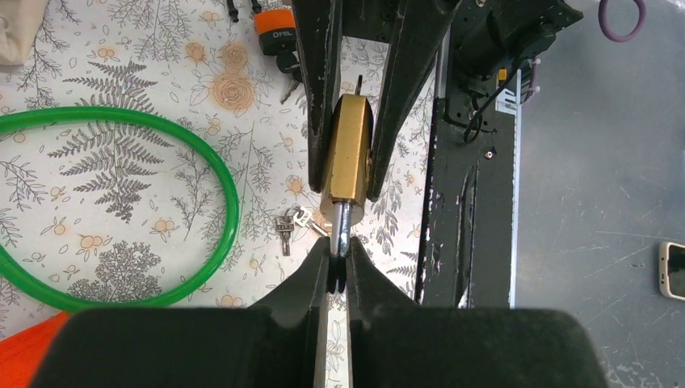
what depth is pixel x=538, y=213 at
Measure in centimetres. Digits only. 45.5
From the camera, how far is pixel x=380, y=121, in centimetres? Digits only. 12.8
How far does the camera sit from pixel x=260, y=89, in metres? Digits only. 0.374
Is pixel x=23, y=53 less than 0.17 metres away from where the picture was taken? no
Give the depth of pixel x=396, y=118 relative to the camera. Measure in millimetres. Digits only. 126
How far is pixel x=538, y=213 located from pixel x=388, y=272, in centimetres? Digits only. 22.8
